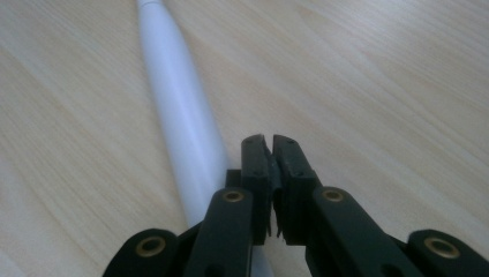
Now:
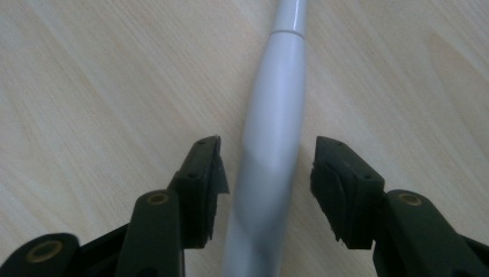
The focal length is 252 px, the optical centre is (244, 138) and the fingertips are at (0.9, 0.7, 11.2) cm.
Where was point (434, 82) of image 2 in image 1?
[312, 34]
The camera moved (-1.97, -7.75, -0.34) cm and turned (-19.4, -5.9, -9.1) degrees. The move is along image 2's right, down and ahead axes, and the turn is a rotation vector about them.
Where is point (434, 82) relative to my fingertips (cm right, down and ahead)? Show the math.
In image 1: (312, 34)
Lens distortion: small
With the camera's turn undone = (312, 34) rotated by (19.4, 5.9, 9.1) degrees = (389, -76)
Shift in y = -76 − 82 = -158 px
Pixels from centre = -76 − 138 = -214 px
Depth = (focal length × move down − pixels from centre × move ahead) / shift = (252 × (-7.75) − (-214) × (-0.34)) / (-158) = (-1953 − 72.76) / (-158) = -2025.76 / (-158) = 12.8 cm
Right of the camera ≈ 9.8 cm
Down from the camera ≈ -2.9 cm
Offset = (right, down, depth) − fingertips = (9.8, -2.9, 12.8) − (0.9, 0.7, 11.2) = (8.9, -3.6, 1.6) cm
Is that point where the fingertips would close? no
